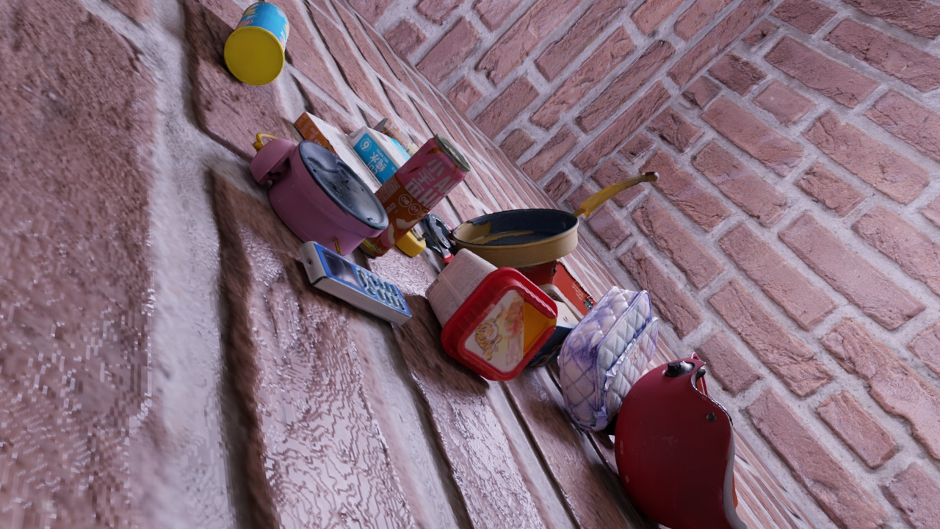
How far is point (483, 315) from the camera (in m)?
0.707
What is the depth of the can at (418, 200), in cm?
74.8
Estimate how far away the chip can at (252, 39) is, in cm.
91.1
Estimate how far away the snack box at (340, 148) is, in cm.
88.8
